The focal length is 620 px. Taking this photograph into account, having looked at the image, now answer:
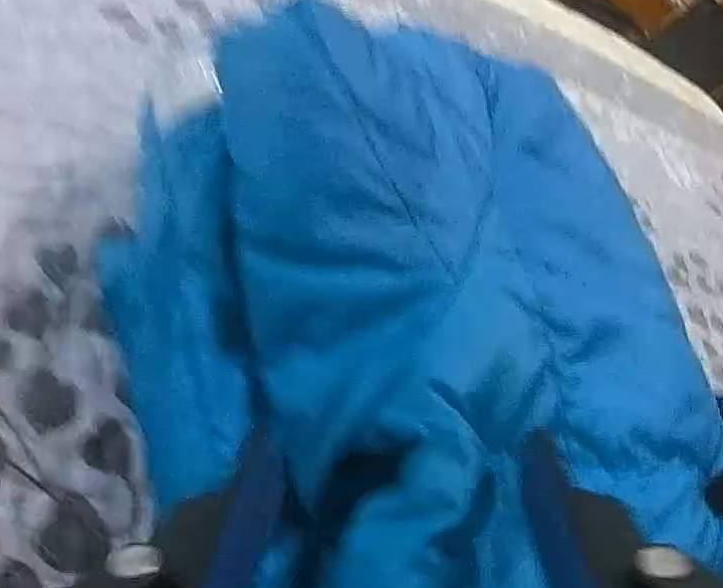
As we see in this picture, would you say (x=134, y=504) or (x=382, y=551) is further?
(x=134, y=504)

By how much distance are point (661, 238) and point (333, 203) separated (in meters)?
0.426

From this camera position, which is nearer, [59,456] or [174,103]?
[59,456]

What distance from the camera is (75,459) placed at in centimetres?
18.8

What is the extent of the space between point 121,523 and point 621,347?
6.92 inches

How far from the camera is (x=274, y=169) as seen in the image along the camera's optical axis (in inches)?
6.34

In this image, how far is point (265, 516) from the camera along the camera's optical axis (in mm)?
100

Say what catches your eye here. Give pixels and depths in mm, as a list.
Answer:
- cloth (396, 340): 152 mm

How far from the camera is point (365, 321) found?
15.4 centimetres

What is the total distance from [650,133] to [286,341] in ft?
2.106

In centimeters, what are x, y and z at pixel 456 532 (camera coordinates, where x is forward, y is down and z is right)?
(12.7, 5.2, 2.0)

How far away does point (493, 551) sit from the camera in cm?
13.3

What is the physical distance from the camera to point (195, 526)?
85mm

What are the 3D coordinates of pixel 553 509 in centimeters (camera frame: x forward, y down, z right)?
(9.1, 3.5, 3.1)

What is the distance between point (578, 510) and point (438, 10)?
58.4 centimetres

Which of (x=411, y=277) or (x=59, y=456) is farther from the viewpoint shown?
(x=59, y=456)

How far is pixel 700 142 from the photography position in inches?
28.96

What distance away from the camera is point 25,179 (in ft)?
0.795
